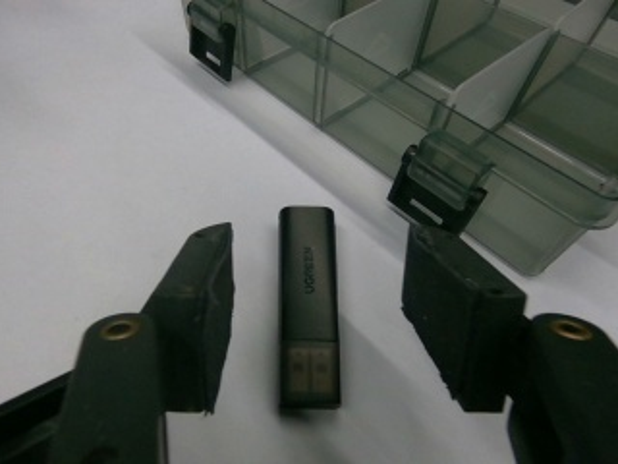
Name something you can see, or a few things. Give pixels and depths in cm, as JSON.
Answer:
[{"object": "small black memory stick", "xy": [308, 308], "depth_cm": 11.7}]

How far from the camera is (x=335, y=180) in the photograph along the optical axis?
6.22 inches

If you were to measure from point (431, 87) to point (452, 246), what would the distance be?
129 mm

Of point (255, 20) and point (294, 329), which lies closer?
point (294, 329)

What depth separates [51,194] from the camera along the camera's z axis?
146 mm

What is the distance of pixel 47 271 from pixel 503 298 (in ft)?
0.42

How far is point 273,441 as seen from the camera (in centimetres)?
10.5

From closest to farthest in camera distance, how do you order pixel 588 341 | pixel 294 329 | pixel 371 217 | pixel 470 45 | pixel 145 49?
1. pixel 588 341
2. pixel 294 329
3. pixel 371 217
4. pixel 470 45
5. pixel 145 49

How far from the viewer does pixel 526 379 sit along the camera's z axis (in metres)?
0.07

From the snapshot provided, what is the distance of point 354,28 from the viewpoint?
147mm

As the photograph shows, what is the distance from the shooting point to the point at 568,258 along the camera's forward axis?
0.14 m

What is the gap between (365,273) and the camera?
13.6 cm

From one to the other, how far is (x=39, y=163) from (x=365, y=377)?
14.1cm

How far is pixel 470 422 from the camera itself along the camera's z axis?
0.11m

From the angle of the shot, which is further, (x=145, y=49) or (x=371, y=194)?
(x=145, y=49)

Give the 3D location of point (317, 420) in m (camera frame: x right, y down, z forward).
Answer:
(0.002, 0.049, 0.109)

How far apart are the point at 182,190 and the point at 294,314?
6.6 centimetres

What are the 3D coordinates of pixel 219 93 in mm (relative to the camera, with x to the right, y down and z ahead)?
(-40, -61, 184)
